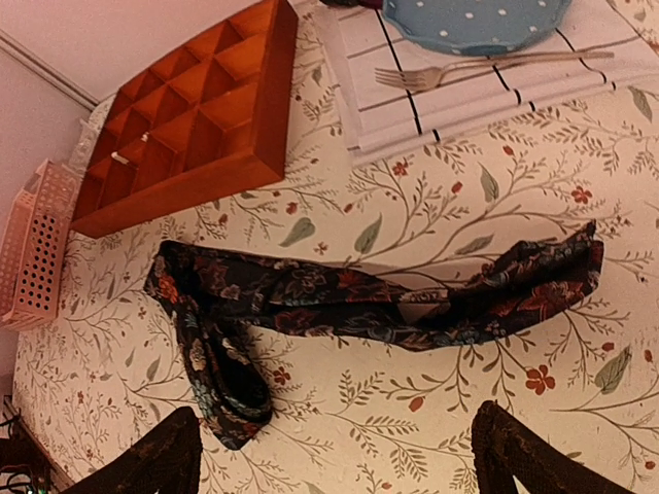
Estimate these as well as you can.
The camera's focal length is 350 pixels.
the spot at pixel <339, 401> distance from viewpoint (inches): 8.9
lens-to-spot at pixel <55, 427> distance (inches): 14.4
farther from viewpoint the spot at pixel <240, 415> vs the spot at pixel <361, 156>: spot at pixel <361, 156>
